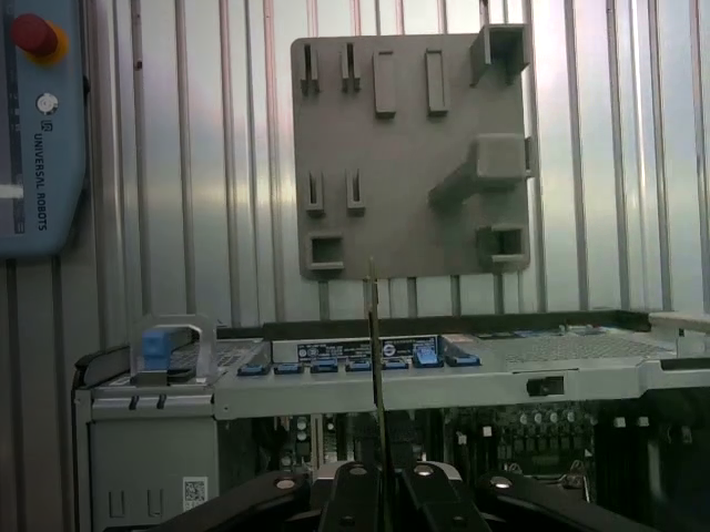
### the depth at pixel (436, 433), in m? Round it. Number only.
0.38

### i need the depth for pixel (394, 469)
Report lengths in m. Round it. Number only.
0.13

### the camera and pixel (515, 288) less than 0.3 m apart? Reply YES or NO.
NO.

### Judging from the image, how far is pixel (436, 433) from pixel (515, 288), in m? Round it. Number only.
0.15

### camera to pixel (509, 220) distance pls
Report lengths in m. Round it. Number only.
0.39

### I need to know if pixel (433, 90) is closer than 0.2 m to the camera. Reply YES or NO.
NO.

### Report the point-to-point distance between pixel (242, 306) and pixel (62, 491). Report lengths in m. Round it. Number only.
0.22

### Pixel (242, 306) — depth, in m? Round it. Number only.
0.39

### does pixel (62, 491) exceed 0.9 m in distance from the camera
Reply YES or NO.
NO.

